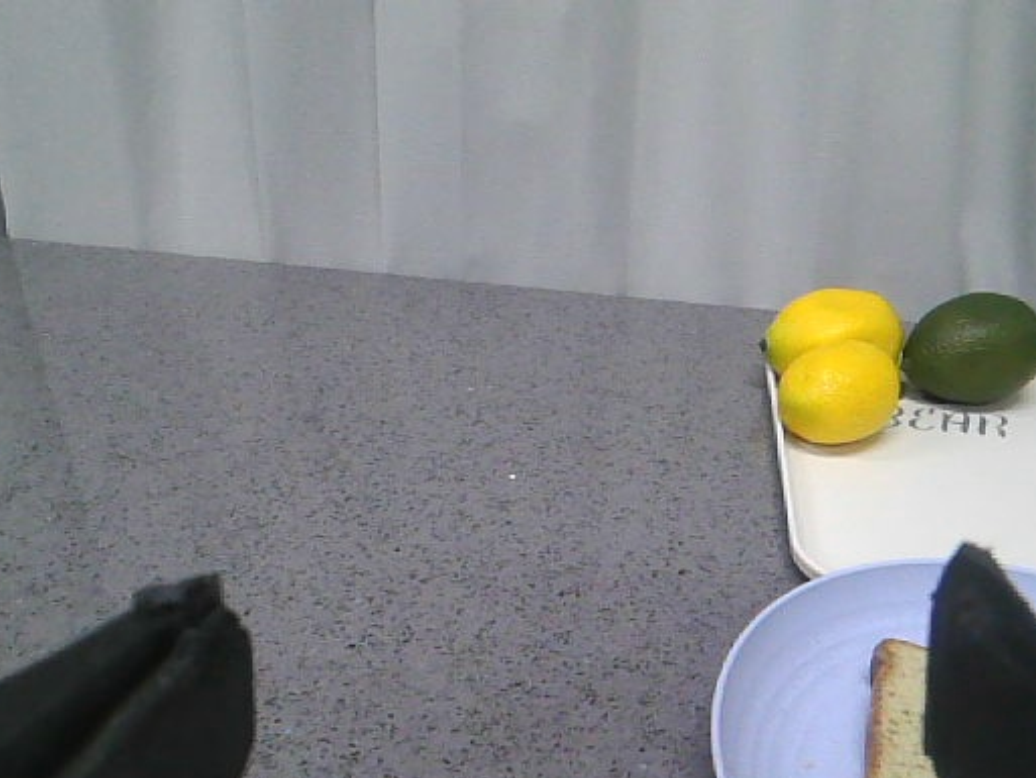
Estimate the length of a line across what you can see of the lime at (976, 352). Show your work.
Real size ≈ 6.7 cm
Opposite edges: (976, 294), (976, 405)
Size in pixels = 405 - 294 = 111 px
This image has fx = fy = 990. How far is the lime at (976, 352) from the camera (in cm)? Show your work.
Distance from the camera = focal length * real size / size in pixels = 990 * 6.7 / 111 = 59.8 cm
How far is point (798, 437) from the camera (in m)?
0.563
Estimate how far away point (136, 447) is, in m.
0.513
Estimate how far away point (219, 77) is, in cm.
69.7
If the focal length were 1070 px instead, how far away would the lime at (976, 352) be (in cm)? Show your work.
Distance from the camera = focal length * real size / size in pixels = 1070 * 6.7 / 111 = 64.6 cm
